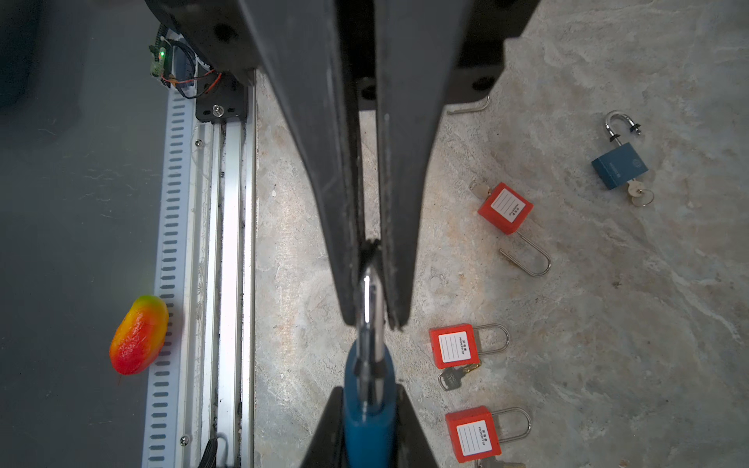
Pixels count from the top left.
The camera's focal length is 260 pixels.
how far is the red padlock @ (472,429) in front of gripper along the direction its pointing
around 10.5 centimetres
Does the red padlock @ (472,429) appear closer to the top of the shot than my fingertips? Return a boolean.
false
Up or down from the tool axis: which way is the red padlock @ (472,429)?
down
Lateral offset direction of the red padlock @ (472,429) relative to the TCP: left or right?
right
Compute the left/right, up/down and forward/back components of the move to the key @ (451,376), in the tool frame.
right by 10.6 centimetres, down by 16.8 centimetres, forward by 14.7 centimetres
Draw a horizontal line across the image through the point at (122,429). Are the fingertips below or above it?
above
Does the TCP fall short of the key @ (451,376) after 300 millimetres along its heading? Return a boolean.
false
